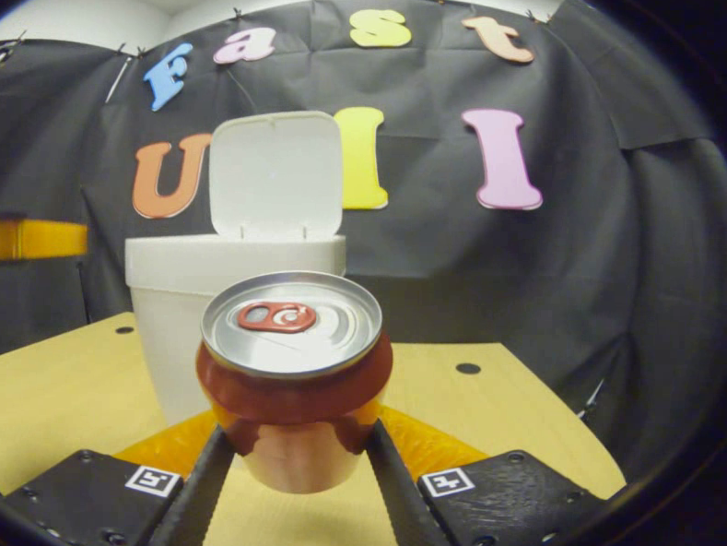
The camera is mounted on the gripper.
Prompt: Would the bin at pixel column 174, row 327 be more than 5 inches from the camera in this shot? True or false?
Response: True.

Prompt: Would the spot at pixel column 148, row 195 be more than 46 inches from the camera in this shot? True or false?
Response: False.

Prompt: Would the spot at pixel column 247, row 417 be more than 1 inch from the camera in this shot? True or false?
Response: True.

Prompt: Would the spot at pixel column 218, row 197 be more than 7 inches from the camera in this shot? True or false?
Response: True.

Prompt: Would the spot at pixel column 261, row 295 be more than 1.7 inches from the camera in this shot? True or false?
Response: True.

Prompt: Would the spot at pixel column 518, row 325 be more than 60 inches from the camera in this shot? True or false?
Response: False.

